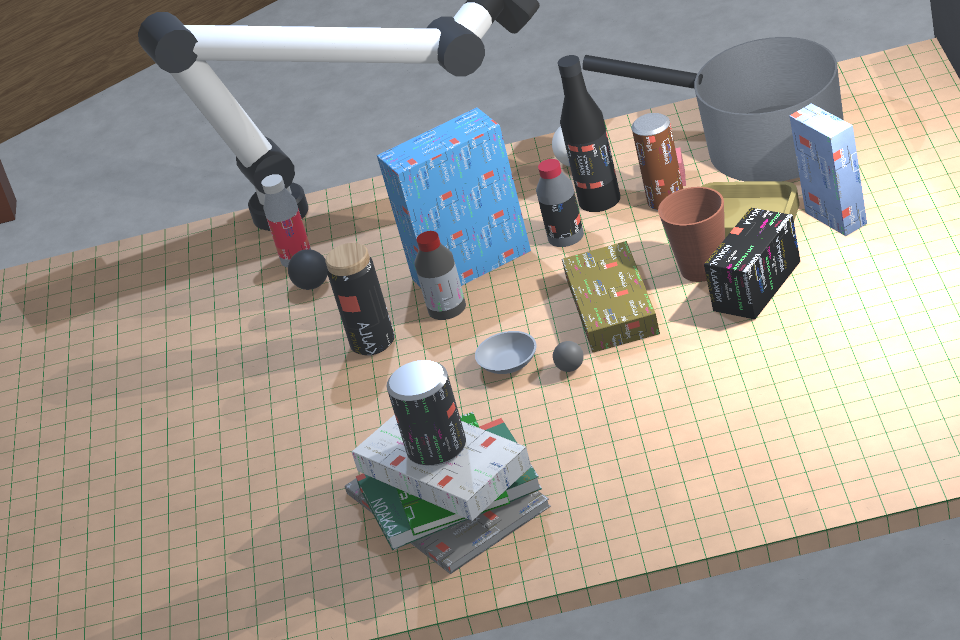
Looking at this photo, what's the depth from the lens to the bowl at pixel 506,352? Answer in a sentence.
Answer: Measured from the camera, the bowl at pixel 506,352 is 3.18 m away.
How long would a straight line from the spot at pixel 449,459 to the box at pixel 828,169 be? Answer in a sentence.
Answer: The box at pixel 828,169 lies at a distance from the spot at pixel 449,459 of about 0.67 m.
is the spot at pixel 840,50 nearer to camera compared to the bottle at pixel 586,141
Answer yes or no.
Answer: No
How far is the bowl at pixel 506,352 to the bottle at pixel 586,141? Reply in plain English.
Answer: Straight-line distance, the bowl at pixel 506,352 to the bottle at pixel 586,141: 0.34 m.
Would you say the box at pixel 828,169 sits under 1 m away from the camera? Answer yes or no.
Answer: No
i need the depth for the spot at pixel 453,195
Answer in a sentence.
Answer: The spot at pixel 453,195 appears at a camera distance of 3.26 m.
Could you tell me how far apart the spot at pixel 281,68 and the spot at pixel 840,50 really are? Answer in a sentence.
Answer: The actual distance between the spot at pixel 281,68 and the spot at pixel 840,50 is close to 1.32 m.
